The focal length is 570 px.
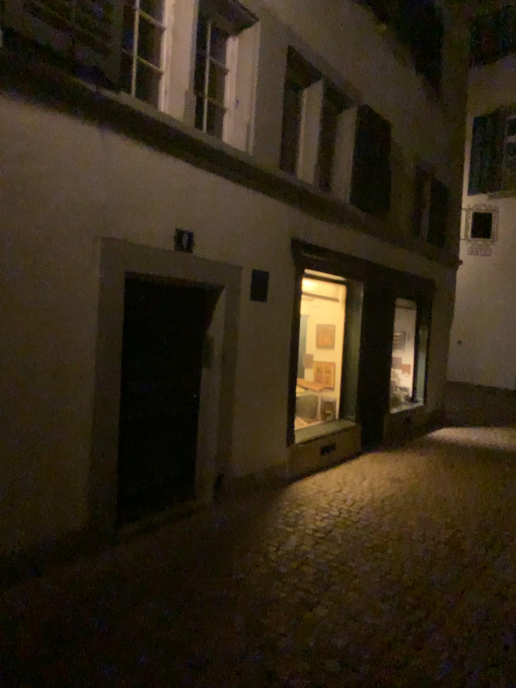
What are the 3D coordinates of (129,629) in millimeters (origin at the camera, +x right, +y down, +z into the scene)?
(-663, 1516, 2947)

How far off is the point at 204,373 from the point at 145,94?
2.22 m

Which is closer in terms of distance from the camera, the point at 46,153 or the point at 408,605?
the point at 46,153

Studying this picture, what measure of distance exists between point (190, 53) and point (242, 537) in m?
3.67

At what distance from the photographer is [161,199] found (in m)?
4.06

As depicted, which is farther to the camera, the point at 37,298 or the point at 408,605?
the point at 408,605

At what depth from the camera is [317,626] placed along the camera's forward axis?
314 centimetres

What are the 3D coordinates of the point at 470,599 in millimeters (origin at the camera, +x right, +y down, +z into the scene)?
(1353, 1667, 3605)

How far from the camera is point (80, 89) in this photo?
333 cm

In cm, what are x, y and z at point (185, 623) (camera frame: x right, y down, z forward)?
(-38, 154, 305)

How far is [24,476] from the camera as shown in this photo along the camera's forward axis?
326 centimetres

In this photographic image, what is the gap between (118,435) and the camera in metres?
4.10

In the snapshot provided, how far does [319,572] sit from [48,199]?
115 inches

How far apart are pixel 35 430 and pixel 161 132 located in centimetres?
216

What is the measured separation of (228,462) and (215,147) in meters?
2.64

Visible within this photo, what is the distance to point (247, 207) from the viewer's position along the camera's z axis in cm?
489

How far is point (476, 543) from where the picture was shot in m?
4.56

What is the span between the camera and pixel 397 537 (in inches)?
178

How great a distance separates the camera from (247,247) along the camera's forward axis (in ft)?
16.2

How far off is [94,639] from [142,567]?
0.85m
